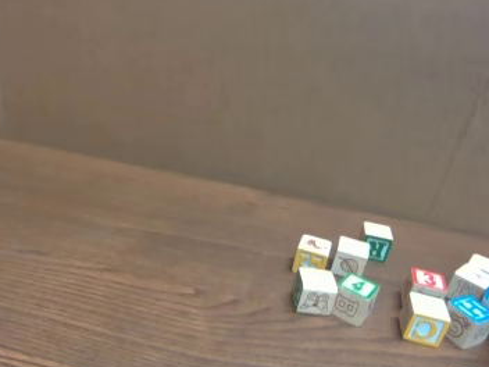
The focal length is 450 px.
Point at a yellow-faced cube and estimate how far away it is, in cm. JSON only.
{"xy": [424, 319], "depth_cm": 37.2}
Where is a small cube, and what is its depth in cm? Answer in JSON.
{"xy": [316, 289], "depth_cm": 38.6}
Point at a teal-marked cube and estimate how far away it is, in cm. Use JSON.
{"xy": [377, 235], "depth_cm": 48.2}
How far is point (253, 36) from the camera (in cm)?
56.5
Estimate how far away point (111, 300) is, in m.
0.38
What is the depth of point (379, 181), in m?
0.60
